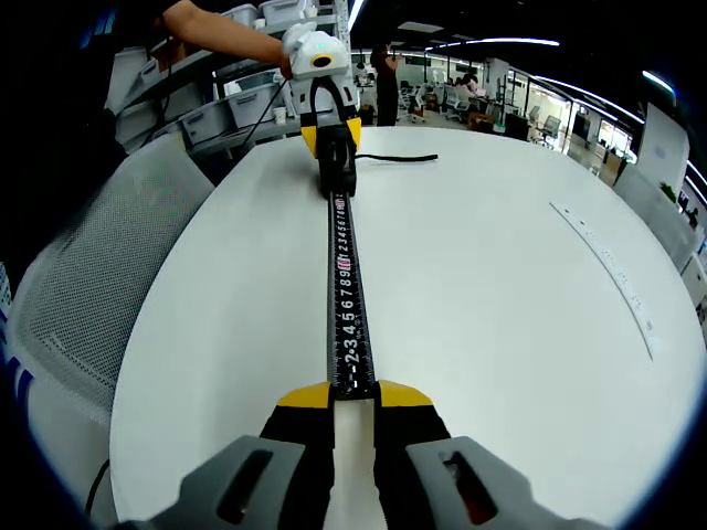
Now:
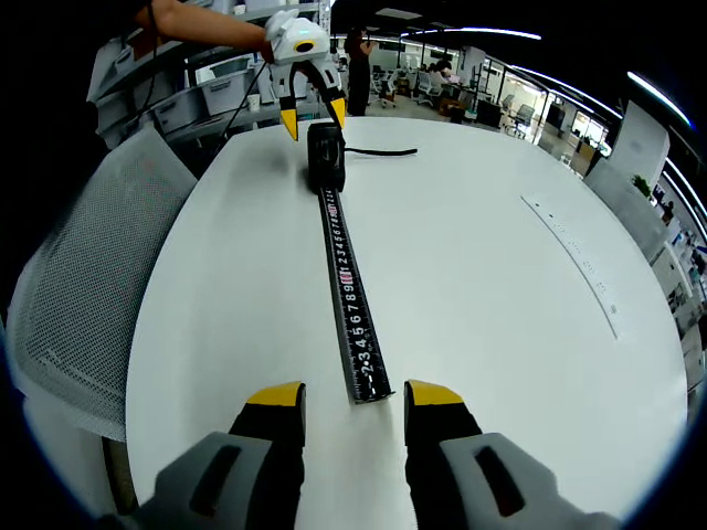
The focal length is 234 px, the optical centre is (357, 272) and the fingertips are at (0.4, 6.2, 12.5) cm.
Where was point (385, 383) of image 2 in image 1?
[370, 376]
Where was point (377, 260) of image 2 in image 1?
[385, 259]
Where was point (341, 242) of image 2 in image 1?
[344, 231]
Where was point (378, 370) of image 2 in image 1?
[364, 360]
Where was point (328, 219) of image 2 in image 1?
[334, 214]
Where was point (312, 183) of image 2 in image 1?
[322, 188]
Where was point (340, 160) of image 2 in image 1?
[350, 162]
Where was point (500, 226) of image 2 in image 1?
[526, 233]
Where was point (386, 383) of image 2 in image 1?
[370, 375]
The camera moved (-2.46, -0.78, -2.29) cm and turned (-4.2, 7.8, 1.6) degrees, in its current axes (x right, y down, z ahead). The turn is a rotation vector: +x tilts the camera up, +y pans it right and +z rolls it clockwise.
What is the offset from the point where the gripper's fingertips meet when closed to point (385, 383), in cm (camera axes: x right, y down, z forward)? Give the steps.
Same point in image 1: (370, 376)
Lens distortion: small
Corrected for the turn = (370, 376) rotated by (4.2, -7.8, -1.6) degrees = (341, 356)
Parallax in x = 341 − 385 = -44 px
Pixels from centre = 341 − 357 = -16 px
Depth = (focal length × move right − pixels from centre × move ahead) / parallax = (234 × (-2.46) − (-16) × (-2.29)) / (-44) = (-575.64 − 36.64) / (-44) = -612.28 / (-44) = 13.9 cm
Right of the camera ≈ 1.9 cm
Down from the camera ≈ 7.2 cm
From the fingertips = (right, down, depth) − fingertips = (1.9, 7.2, 13.9) − (0.4, 6.2, 12.5) = (1.5, 1.0, 1.4) cm
Would the fingertips close on that exact spot? maybe
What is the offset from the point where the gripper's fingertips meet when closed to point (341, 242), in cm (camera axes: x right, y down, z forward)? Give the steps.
Same point in image 1: (344, 231)
Lens distortion: small
Corrected for the turn = (344, 231) rotated by (4.2, -7.8, -1.6) degrees = (310, 213)
Parallax in x = 310 − 341 = -31 px
Pixels from centre = 310 − 357 = -47 px
Depth = (focal length × move right − pixels from centre × move ahead) / parallax = (234 × (-2.46) − (-47) × (-2.29)) / (-31) = (-575.64 − 107.63) / (-31) = -683.27 / (-31) = 22.0 cm
Right of the camera = (x − centre x) × depth / focal length = (341 − 357) × 22.0 / 234 = -1.5 cm
Down from the camera = (y − centre y) × depth / focal length = (242 − 272) × 22.0 / 234 = -2.8 cm
From the fingertips = (right, down, depth) − fingertips = (-1.5, -2.8, 22.0) − (0.4, 6.2, 12.5) = (-1.9, -9.0, 9.5) cm
Would the fingertips close on that exact spot? no
